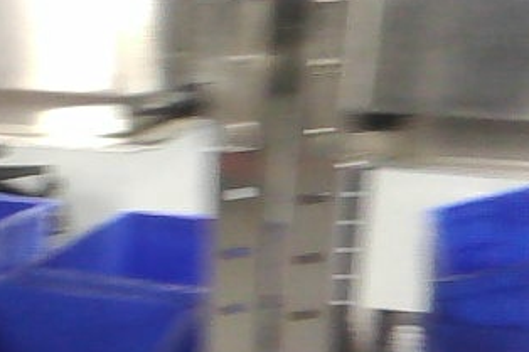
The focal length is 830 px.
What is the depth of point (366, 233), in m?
0.632
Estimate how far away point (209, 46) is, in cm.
60.5
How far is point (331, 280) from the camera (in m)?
0.652
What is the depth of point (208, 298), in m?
1.124
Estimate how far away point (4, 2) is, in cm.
49.7
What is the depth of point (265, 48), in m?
0.591
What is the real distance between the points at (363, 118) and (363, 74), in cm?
3.1
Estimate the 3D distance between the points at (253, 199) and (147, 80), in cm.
18.2
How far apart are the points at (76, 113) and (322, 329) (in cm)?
27.2
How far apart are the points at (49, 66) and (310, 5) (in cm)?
19.5
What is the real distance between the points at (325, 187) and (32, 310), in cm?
65.8
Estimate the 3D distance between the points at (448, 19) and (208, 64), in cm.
20.7
